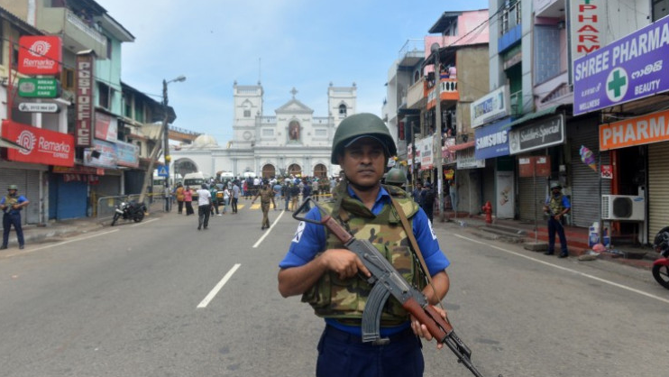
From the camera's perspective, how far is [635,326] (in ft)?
16.2

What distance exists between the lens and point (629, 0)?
11.2 metres

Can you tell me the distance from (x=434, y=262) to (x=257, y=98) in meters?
74.4

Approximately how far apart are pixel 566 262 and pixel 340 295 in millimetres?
9242

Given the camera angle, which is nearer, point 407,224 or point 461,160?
point 407,224

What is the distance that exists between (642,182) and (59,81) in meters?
19.5

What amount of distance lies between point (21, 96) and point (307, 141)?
5514 centimetres

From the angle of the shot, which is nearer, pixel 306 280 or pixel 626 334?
pixel 306 280

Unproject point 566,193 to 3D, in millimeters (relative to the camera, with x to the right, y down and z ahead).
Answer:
(7719, 166, 14312)

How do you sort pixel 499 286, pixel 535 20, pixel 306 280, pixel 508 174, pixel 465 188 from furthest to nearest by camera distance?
pixel 465 188 → pixel 508 174 → pixel 535 20 → pixel 499 286 → pixel 306 280

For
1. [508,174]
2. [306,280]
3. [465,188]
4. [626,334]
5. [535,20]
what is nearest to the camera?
[306,280]

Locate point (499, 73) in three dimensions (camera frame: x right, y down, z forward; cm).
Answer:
(693, -484, 1812)

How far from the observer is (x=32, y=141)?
15924 mm

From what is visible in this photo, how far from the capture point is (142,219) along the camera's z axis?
20.1 meters

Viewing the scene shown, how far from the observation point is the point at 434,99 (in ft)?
77.5

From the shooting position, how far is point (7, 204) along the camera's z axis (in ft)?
37.8

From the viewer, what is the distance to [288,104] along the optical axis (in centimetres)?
7159

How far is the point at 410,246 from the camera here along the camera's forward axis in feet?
6.13

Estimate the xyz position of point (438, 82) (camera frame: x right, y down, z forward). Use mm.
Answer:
(4529, -4603, 18698)

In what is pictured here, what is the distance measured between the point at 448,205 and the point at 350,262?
2428 cm

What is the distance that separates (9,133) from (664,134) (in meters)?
18.9

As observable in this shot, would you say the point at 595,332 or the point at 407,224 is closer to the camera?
the point at 407,224

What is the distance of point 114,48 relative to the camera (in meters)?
27.4
